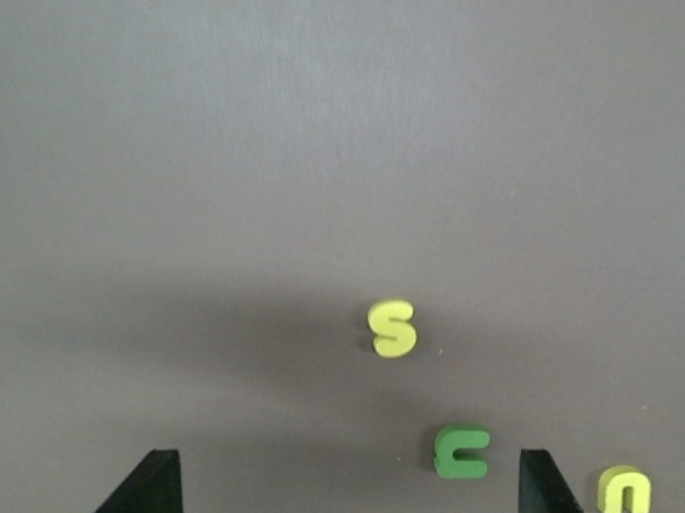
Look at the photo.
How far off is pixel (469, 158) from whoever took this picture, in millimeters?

I'd estimate 253 mm.

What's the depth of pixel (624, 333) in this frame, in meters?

Depth: 0.267 m.

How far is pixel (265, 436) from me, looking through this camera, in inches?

I'd estimate 10.4 in.

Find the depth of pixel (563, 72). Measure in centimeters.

Roughly 25.1 cm from the viewpoint.

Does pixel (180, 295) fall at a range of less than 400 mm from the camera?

Yep.

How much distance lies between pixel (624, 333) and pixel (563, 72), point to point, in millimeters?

About 127 mm, straight-line.

